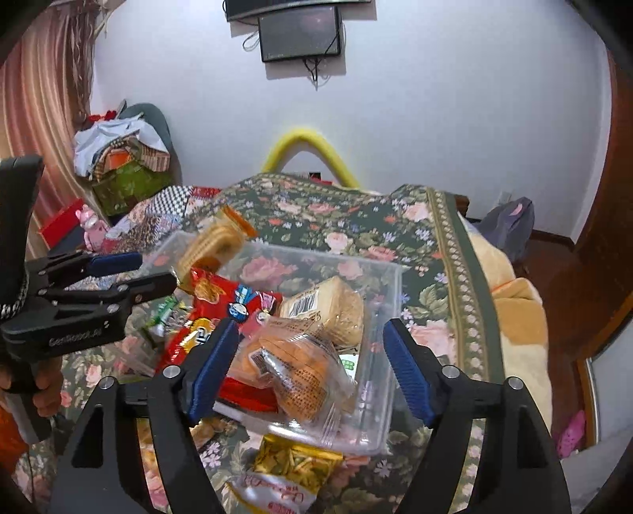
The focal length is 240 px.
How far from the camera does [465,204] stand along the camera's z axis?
2.065ft

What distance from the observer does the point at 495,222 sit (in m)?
1.00

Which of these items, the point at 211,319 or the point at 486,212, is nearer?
the point at 211,319

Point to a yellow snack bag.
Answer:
(293, 467)

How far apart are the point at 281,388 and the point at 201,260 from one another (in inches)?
5.46

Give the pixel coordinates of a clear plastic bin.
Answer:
[390, 301]

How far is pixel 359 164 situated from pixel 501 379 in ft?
4.17

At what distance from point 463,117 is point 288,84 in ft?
3.03

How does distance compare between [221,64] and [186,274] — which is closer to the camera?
[186,274]

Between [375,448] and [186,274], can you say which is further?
[186,274]

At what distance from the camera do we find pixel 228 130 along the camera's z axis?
1241 millimetres

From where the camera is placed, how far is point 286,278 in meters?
0.29

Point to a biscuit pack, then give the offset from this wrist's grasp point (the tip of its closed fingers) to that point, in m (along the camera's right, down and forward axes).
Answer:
(216, 240), offset (-0.085, -0.056, 0.080)

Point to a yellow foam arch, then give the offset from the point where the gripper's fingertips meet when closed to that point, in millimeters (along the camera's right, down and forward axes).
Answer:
[305,138], offset (-24, -702, 1066)

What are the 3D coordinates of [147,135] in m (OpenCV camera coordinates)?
(-0.976, -0.766, 1.089)

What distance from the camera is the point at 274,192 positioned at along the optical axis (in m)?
0.55

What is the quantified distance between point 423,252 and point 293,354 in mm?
284

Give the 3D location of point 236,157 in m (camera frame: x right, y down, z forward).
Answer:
(-0.442, -0.641, 1.350)

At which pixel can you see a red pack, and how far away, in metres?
[222, 292], 0.193 metres

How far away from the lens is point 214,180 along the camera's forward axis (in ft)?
4.88

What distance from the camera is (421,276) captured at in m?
0.30

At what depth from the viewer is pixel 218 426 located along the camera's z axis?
168mm

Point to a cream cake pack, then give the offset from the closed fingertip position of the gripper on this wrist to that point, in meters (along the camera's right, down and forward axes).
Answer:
[328, 308], offset (0.013, -0.003, 0.047)
